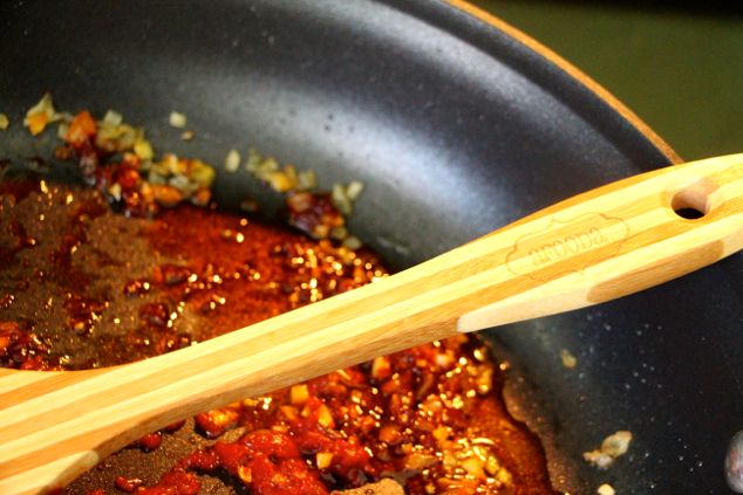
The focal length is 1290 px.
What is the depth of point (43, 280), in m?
0.309
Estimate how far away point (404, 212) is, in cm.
34.3
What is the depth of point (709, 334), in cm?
28.7
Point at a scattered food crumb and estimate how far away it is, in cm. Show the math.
Position in the image: (609, 449)
Opposite edges: (588, 462), (631, 433)
Size in pixels = √((631 − 588)² + (462 − 433)²) = 52 px
Physical size ≈ 1.2 cm
Distance = focal length × physical size / size in pixels = 1290 × 1.2 / 52 = 29.8 cm
